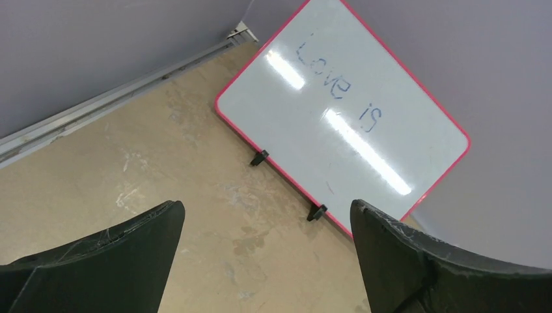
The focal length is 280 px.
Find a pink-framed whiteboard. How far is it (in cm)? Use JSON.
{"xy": [345, 117], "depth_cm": 51.0}
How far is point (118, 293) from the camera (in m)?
0.087
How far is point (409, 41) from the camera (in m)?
0.563
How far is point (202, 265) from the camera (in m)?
0.389
